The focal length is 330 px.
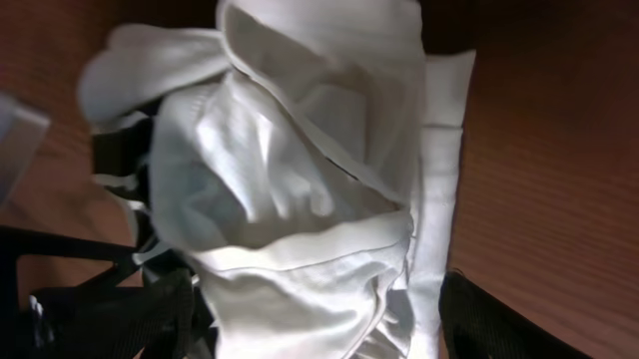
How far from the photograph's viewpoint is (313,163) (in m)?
0.13

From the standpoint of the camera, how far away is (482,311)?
7.2 cm

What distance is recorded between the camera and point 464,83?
0.567 feet

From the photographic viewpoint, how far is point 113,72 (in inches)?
5.43

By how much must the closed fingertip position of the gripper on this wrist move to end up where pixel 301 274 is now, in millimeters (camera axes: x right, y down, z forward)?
(-6, 5, 39)

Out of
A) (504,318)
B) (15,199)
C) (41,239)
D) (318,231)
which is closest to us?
(504,318)

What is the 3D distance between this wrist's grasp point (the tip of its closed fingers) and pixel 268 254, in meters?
0.04

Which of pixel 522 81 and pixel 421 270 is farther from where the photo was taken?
pixel 421 270

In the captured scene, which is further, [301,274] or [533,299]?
[533,299]

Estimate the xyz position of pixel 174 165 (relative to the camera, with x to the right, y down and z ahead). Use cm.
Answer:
(-6.1, -0.6, 14.0)

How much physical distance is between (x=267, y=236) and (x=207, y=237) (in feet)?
0.09

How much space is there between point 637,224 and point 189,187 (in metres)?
0.24

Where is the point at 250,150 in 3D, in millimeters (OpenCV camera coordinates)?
(-27, -11, 132)

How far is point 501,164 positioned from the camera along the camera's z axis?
181mm

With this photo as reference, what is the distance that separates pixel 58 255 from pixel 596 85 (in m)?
0.29

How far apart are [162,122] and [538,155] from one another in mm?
192

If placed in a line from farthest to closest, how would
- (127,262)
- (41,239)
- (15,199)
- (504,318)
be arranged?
1. (15,199)
2. (127,262)
3. (41,239)
4. (504,318)

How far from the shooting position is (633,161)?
0.555 ft

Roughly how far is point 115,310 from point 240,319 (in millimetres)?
78

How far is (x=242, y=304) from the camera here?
138 millimetres

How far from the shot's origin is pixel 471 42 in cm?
16.7

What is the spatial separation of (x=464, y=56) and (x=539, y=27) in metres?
0.04

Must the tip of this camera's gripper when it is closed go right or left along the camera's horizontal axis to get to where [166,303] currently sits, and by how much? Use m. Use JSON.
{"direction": "left", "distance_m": 0.037}

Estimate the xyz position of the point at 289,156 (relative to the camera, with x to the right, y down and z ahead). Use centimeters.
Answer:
(-1.1, -0.9, 13.0)

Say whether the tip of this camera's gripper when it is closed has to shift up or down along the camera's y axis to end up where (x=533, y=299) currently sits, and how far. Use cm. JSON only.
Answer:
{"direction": "down", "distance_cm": 4.0}

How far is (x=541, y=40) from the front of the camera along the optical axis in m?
0.16

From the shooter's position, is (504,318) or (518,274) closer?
(504,318)
